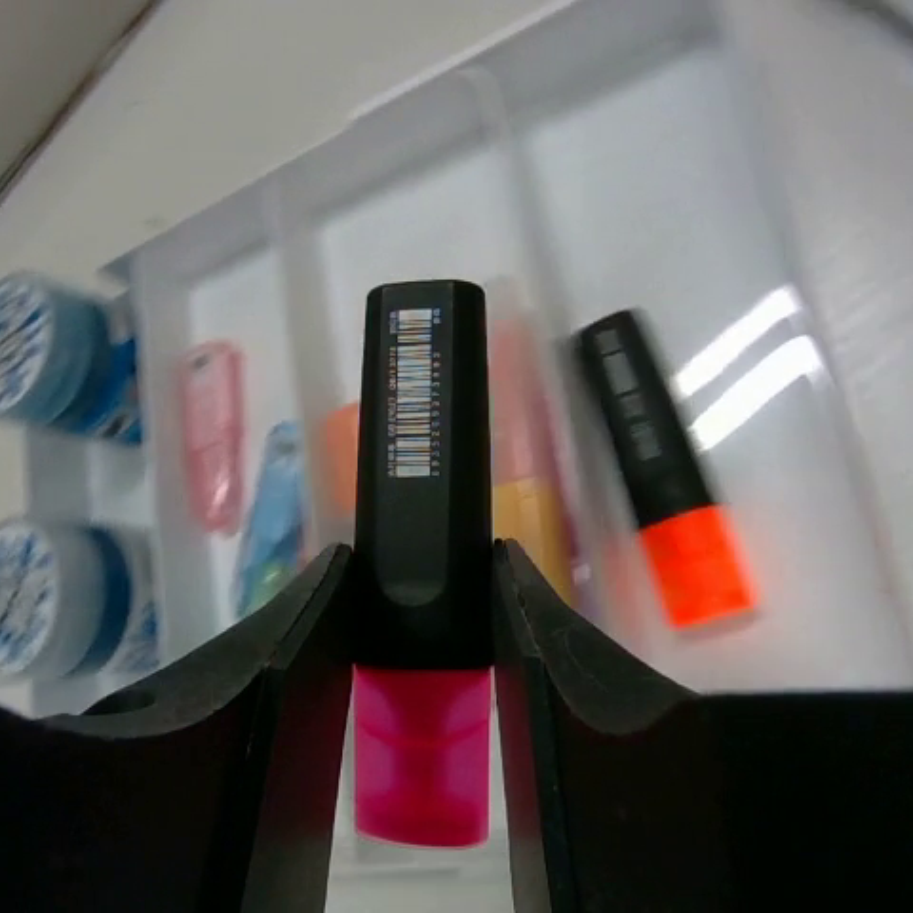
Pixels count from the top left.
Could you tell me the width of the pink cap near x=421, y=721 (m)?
I'd estimate 0.023 metres.
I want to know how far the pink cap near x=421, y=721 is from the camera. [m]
About 0.128 metres.
